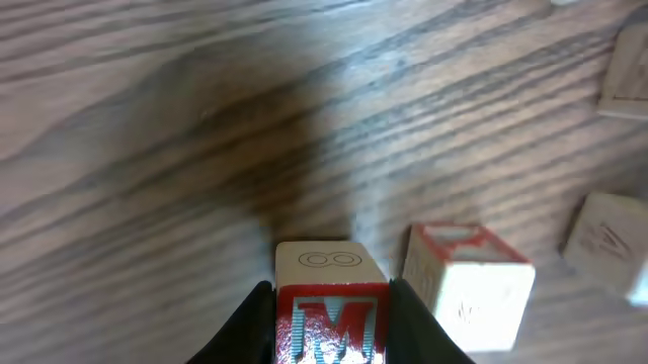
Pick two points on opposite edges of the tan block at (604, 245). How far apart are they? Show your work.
Real span ≈ 3.5 cm
Edges: (604, 193), (604, 286)
Apparent span = 286 - 193 = 93 px
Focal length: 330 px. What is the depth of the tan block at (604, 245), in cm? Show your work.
Depth = focal length * real span / apparent span = 330 * 3.5 / 93 = 12.4 cm
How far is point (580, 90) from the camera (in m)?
0.12
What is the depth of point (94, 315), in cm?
12.2
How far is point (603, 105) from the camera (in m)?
0.12
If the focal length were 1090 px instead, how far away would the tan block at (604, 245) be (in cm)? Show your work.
Depth = focal length * real span / apparent span = 1090 * 3.5 / 93 = 41.0 cm
